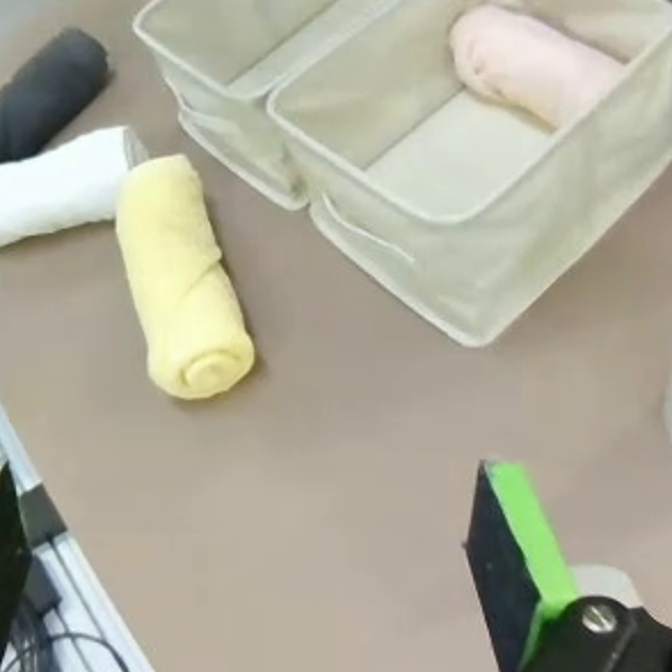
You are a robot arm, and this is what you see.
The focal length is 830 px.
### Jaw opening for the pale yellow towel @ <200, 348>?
8 centimeters

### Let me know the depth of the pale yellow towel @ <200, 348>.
63 centimeters

